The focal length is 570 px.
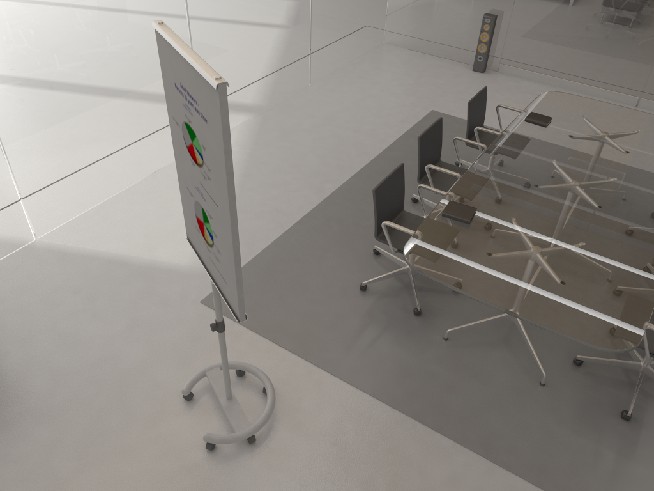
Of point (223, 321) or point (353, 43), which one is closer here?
point (223, 321)

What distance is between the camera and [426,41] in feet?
25.5

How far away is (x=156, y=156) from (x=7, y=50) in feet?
5.37

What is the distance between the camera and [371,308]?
3944 mm

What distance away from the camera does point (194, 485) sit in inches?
115

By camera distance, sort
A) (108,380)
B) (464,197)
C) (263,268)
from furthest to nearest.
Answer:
1. (263,268)
2. (464,197)
3. (108,380)

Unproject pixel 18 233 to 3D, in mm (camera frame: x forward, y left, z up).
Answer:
(4262, 2324, 94)

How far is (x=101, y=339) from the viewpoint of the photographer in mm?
3655

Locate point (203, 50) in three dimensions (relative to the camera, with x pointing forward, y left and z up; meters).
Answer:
(5.18, 1.13, 1.79)

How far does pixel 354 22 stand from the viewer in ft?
23.8

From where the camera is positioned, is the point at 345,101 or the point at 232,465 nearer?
the point at 232,465

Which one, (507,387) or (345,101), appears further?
(345,101)

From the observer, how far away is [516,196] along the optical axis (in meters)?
3.80

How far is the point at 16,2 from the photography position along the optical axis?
364 cm

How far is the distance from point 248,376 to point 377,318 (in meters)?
0.97

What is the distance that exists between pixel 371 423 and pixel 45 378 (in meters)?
1.96

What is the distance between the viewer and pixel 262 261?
4295mm

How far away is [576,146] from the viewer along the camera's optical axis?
4371 mm

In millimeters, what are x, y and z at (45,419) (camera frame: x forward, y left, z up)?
(3183, 1585, -978)

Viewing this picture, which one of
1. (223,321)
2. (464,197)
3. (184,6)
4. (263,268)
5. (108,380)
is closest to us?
(223,321)

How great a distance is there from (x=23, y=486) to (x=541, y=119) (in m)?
4.38

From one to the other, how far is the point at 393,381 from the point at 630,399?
1.43 m

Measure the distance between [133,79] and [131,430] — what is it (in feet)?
9.37
